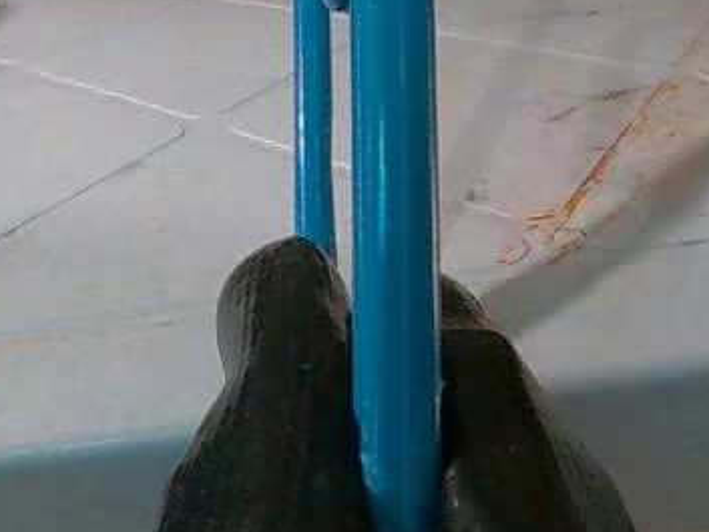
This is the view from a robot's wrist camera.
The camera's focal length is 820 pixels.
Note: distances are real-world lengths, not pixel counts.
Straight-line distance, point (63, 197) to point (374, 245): 18.3 cm.
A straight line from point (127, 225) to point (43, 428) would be 8.0 cm long.
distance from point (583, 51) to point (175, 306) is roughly 22.5 cm
